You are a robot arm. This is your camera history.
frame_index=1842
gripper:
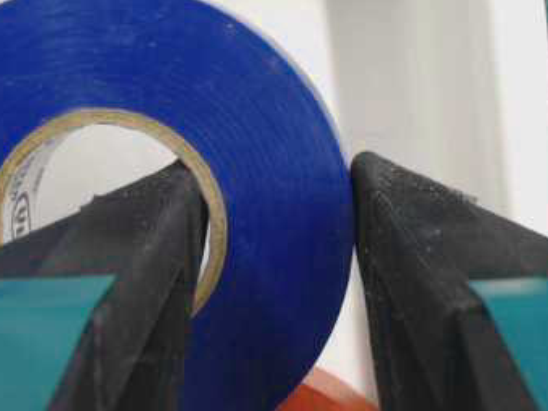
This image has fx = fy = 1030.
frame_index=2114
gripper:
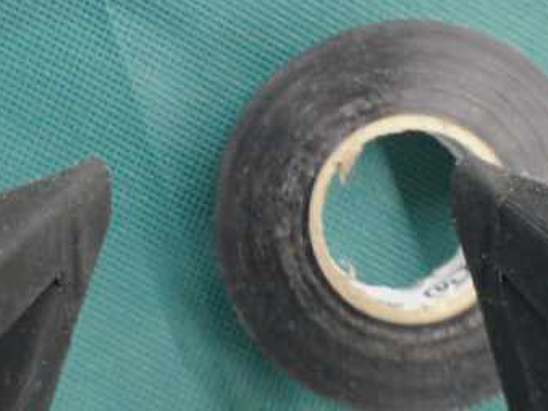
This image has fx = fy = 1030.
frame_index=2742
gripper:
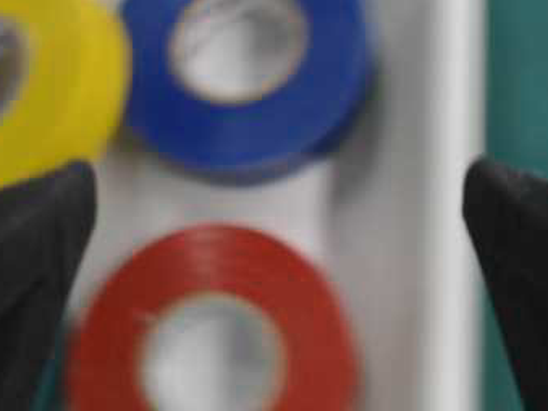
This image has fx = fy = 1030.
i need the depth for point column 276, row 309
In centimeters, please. approximately 26.1 centimeters
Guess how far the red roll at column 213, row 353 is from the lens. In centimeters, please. approximately 28.1 centimeters
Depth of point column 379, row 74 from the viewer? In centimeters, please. approximately 29.1 centimeters
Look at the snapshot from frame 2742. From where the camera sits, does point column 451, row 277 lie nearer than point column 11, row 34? yes
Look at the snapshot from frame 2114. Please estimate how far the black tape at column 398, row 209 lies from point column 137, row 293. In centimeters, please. approximately 5.3 centimeters
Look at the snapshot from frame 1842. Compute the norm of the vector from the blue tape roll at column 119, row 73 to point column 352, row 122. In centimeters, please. approximately 8.2 centimeters
